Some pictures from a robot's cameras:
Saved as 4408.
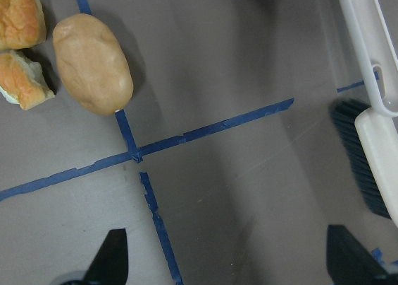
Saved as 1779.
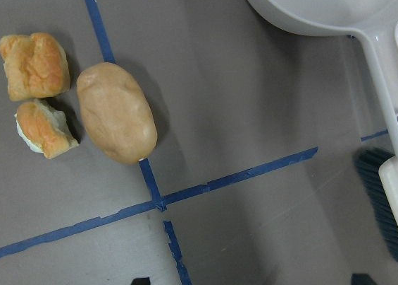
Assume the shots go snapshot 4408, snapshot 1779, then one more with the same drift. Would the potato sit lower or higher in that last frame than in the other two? lower
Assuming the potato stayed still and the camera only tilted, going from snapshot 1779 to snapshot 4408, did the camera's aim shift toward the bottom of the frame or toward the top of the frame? toward the bottom of the frame
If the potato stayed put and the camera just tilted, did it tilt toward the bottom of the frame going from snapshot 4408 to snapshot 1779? no
